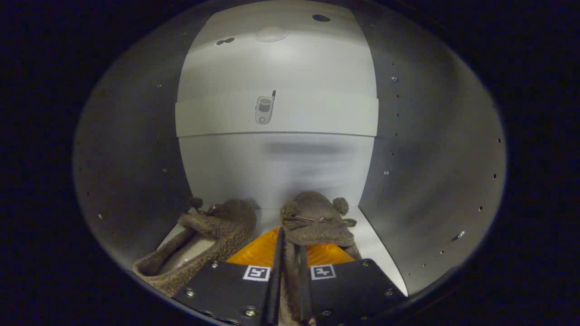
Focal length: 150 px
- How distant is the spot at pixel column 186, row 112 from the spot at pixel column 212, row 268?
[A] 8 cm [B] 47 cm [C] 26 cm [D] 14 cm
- C
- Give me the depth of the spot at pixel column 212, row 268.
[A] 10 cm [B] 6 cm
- B
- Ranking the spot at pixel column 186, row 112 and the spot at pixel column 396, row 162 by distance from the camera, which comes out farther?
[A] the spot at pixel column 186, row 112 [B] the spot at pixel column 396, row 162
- A
